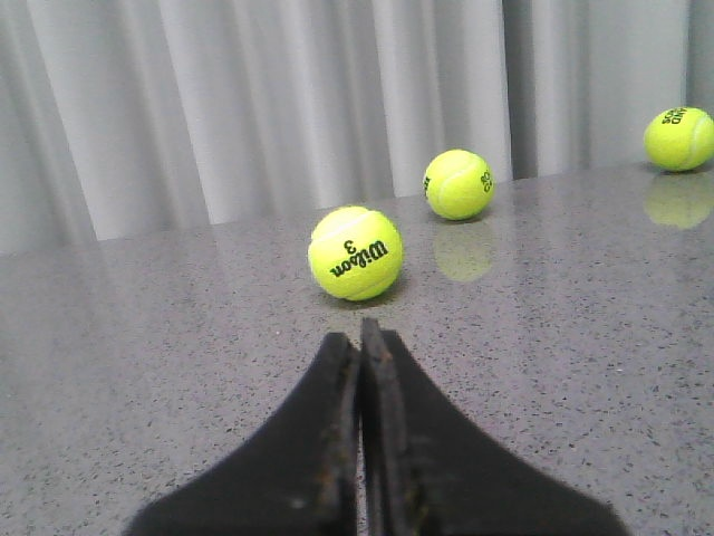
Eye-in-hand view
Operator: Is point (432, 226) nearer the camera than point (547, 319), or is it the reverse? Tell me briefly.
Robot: Point (547, 319), it seems.
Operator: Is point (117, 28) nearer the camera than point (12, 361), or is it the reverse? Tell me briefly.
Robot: Point (12, 361), it seems.
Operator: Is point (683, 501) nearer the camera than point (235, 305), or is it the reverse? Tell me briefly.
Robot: Point (683, 501), it seems.
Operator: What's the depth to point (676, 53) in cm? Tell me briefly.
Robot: That's 62.6 centimeters.
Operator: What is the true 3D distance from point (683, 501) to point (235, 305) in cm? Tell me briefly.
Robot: They're about 31.5 centimeters apart.
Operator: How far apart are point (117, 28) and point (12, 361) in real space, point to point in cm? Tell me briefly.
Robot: Approximately 39.3 centimeters.
